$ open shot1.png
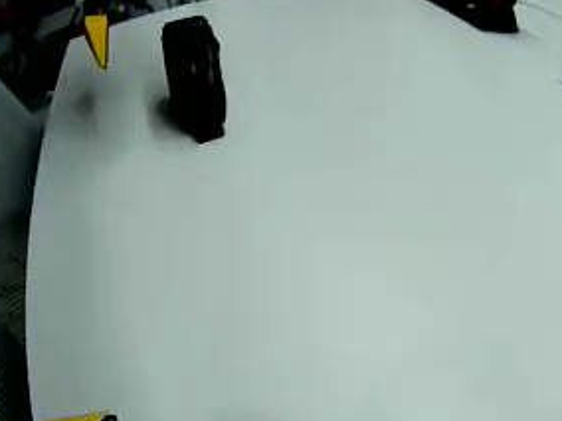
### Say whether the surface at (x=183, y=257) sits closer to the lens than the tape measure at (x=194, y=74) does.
yes

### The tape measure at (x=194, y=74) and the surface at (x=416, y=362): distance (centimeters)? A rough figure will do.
I get 26 cm.

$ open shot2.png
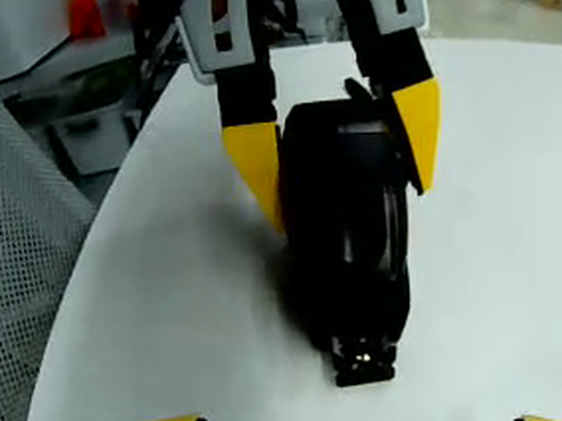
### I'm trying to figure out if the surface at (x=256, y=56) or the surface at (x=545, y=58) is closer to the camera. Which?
Going with the surface at (x=256, y=56).

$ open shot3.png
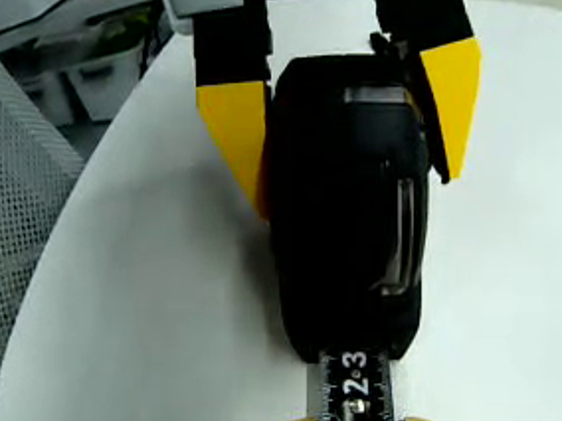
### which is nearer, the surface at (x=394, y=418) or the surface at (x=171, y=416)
The surface at (x=394, y=418) is closer.

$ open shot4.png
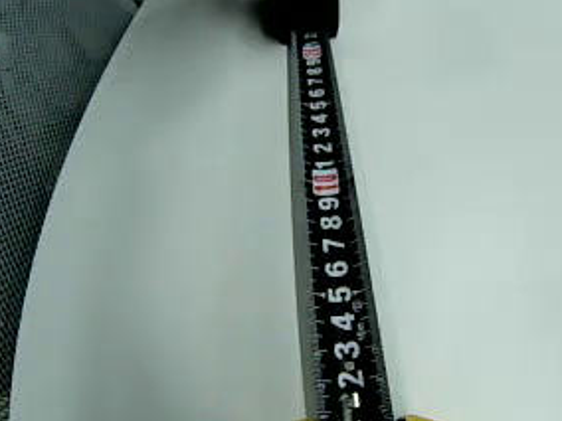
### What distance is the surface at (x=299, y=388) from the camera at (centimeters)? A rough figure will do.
Close to 14 cm.

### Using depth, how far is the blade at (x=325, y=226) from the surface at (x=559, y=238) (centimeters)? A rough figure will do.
Best guess: 10 cm.

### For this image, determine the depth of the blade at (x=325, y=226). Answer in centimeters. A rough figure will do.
Somewhere near 16 cm.

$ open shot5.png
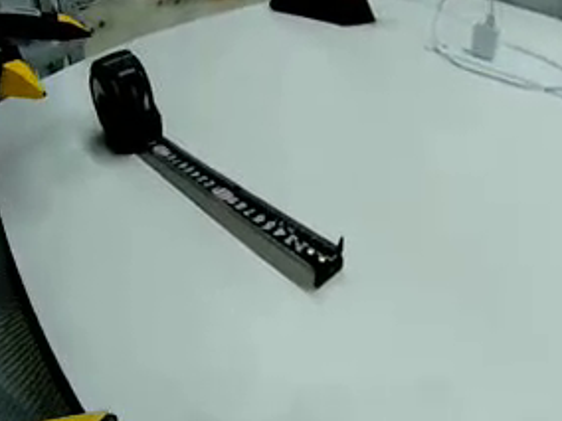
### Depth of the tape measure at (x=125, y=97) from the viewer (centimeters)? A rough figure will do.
That's 36 cm.

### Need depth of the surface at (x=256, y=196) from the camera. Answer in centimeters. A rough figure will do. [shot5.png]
It's 30 cm away.

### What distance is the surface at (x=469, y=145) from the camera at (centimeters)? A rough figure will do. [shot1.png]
31 cm, roughly.

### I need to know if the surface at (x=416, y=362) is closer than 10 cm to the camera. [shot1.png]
no

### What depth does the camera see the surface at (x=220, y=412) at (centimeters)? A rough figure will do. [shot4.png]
14 cm.

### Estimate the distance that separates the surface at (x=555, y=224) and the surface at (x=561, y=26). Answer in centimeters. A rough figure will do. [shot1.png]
Straight line: 46 cm.

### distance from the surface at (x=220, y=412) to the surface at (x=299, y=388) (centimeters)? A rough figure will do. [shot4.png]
I'd say 3 cm.

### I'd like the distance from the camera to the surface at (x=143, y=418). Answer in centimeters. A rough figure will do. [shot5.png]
Roughly 18 cm.

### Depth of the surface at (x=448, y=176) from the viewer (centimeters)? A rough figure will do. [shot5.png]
About 30 cm.

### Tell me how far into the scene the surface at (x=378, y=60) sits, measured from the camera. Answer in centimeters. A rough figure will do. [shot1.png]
The surface at (x=378, y=60) sits about 40 cm away.

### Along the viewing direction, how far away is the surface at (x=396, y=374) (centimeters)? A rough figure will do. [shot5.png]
I'd estimate 19 cm.

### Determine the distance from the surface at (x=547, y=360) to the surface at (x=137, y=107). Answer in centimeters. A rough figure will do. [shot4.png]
Around 25 cm.

